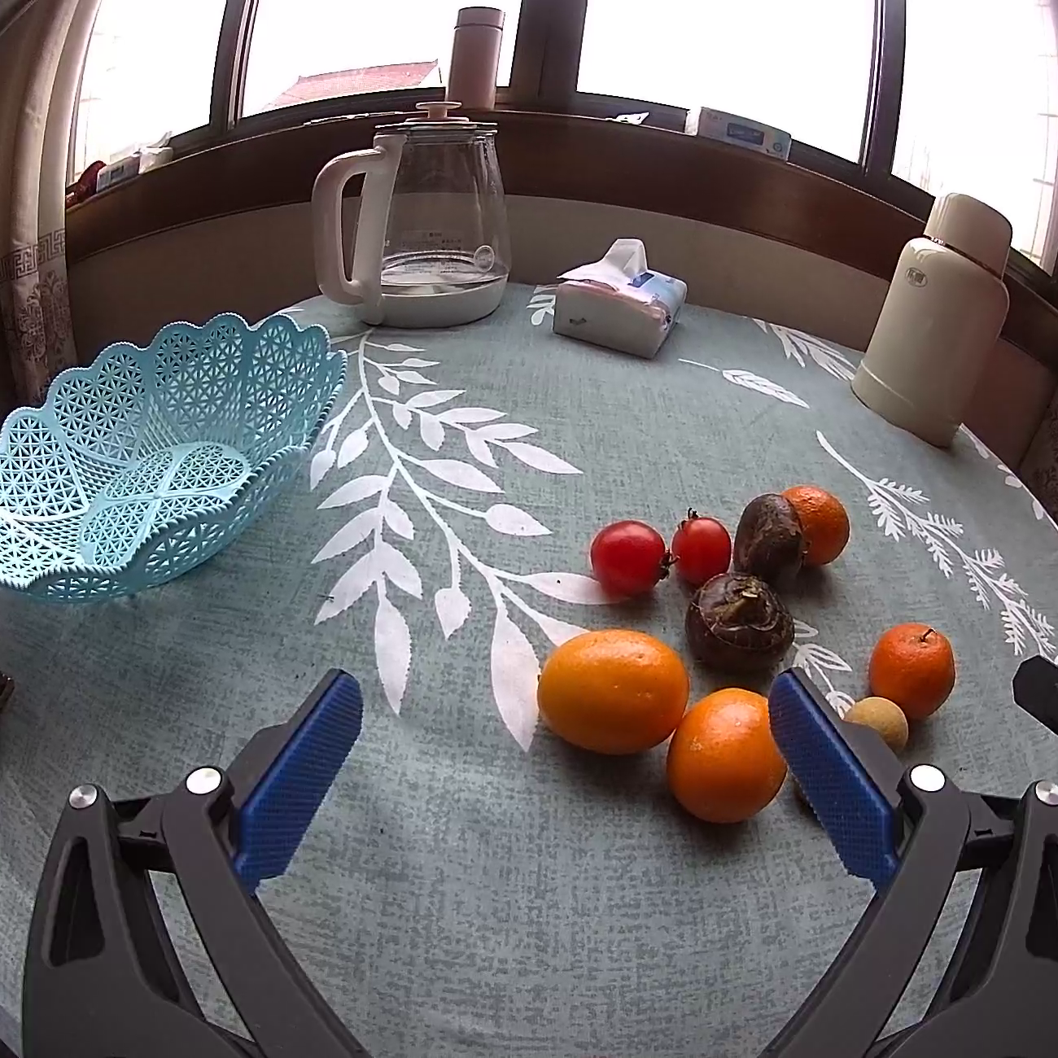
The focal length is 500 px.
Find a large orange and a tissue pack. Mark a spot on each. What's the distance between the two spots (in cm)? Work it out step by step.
Large orange: at (614, 692), depth ≈ 13.1 cm
Tissue pack: at (614, 303), depth ≈ 37.3 cm
Offset in the image plane ≈ 23.1 cm
Depth offset = 37.3 - 13.1 = 24.2 cm
Straight-line distance = sqrt(offset in the image plane^2 + depth offset^2) = sqrt(23.1^2 + 24.2^2) = 33.5 cm
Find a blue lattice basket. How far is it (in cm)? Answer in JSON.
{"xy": [152, 453], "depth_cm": 21.3}
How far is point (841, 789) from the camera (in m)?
0.073
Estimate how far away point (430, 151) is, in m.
0.314
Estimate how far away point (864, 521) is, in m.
0.258
